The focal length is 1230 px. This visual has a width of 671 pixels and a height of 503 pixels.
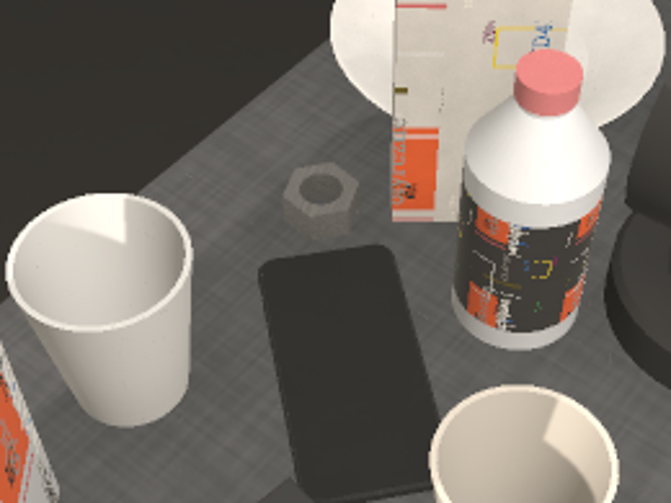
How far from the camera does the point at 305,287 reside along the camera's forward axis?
0.667 m

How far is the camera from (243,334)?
2.157ft

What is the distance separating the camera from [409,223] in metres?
0.708

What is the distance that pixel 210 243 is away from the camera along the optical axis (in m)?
0.700

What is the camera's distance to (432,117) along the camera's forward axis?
64.7 centimetres

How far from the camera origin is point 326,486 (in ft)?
1.918

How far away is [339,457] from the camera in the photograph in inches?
23.43
